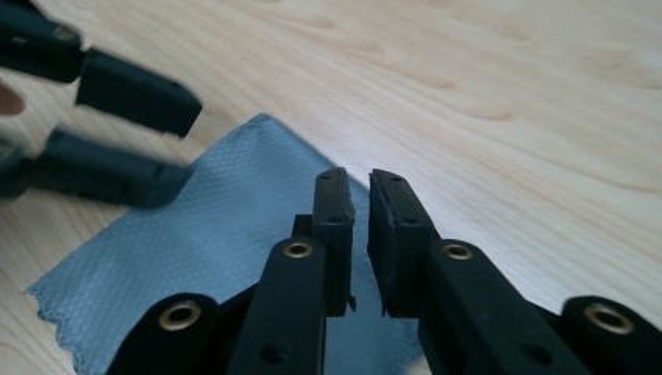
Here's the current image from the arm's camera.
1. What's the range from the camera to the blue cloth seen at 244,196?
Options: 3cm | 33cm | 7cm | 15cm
15cm
